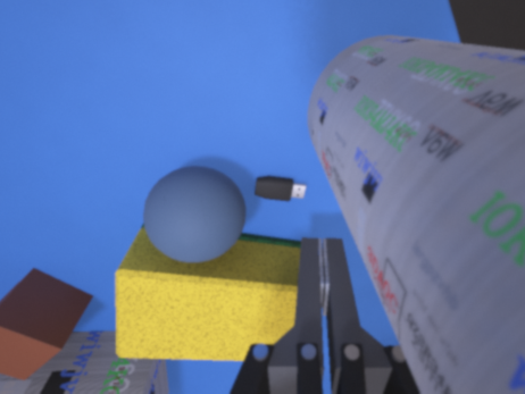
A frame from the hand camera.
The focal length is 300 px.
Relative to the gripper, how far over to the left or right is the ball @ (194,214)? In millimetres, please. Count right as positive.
-50
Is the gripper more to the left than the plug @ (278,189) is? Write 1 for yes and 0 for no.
0
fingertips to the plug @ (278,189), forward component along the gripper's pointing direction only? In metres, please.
0.020
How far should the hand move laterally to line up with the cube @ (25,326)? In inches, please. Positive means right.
-5.6
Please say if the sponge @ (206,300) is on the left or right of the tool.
left
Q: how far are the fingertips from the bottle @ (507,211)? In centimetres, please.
11.6
